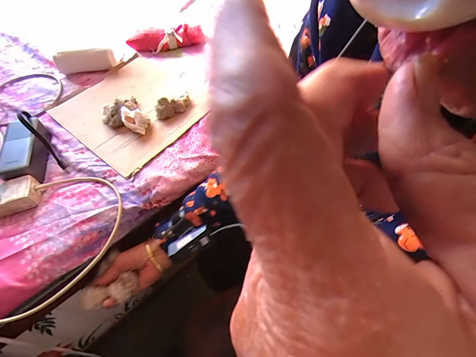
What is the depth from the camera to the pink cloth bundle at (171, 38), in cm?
71.5
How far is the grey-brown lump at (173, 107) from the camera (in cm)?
55.9
